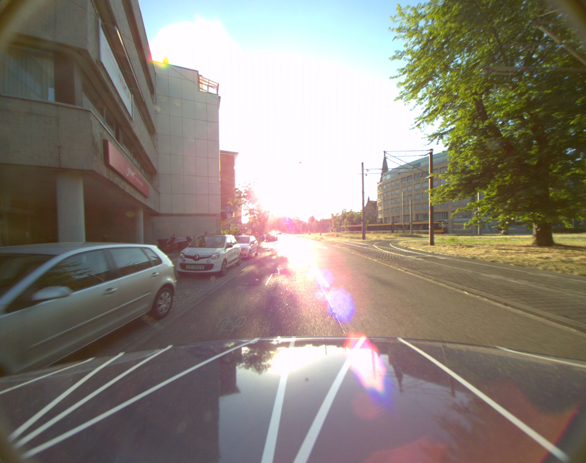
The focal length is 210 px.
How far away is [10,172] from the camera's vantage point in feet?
20.4

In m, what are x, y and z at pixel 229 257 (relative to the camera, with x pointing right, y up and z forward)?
(-2.62, -0.96, 8.37)

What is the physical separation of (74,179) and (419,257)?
50.1ft

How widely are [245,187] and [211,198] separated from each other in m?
20.9

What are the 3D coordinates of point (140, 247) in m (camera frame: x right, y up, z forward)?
(-11.57, -1.04, 15.45)

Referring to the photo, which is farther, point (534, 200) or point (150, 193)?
point (150, 193)

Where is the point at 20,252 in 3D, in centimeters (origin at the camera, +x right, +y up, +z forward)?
(-1790, -120, 1344)

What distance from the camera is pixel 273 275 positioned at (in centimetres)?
812

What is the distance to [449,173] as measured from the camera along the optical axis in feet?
43.9

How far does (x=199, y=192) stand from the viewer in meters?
21.4

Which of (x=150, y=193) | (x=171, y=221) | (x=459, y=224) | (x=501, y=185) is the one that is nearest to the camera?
(x=501, y=185)

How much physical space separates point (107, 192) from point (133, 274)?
8.71 metres

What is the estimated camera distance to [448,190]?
39.4 ft

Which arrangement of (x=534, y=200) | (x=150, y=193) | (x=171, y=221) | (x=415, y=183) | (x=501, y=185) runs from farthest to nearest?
(x=415, y=183)
(x=171, y=221)
(x=150, y=193)
(x=501, y=185)
(x=534, y=200)

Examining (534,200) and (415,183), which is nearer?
(534,200)

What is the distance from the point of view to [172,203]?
20.6 m

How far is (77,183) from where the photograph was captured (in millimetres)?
7011

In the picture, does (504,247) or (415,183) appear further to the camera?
(415,183)

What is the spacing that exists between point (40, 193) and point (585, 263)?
22.0m

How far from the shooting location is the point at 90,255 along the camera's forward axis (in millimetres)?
3075

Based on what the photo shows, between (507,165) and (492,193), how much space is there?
7.94ft

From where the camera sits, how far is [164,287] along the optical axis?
3973mm

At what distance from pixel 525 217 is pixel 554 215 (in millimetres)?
813
